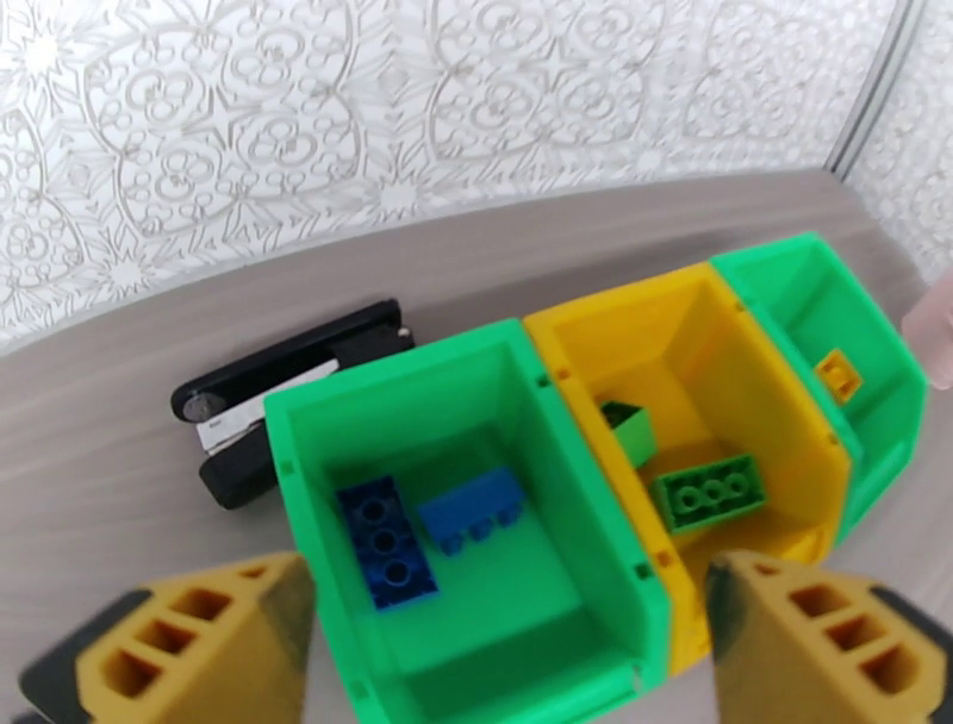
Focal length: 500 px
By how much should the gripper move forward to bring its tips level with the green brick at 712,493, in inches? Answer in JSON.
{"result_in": 4.8}
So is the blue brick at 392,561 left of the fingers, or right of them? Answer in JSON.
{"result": "left"}
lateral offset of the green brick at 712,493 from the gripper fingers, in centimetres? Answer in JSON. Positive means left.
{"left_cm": -11.5}
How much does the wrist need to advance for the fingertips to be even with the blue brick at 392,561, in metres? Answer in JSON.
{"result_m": 0.084}
